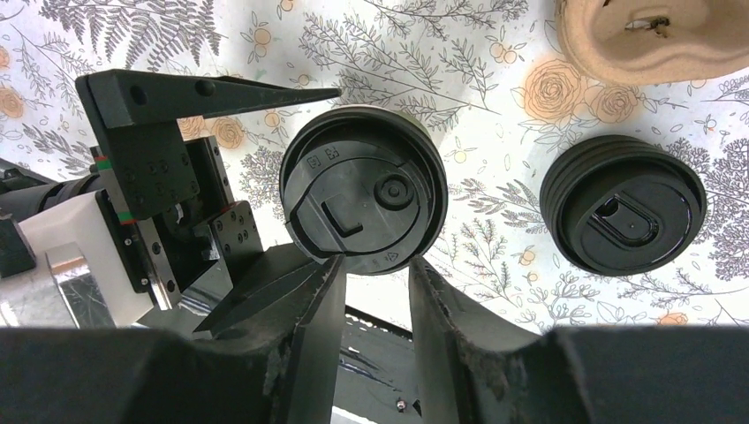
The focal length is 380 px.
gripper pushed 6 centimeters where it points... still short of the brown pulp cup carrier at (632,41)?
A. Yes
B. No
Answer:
A.
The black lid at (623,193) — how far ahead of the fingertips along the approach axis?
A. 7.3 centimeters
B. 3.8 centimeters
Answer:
A.
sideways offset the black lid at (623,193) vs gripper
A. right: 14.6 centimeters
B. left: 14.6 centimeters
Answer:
A.
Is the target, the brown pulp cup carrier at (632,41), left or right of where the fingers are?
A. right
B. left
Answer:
A.
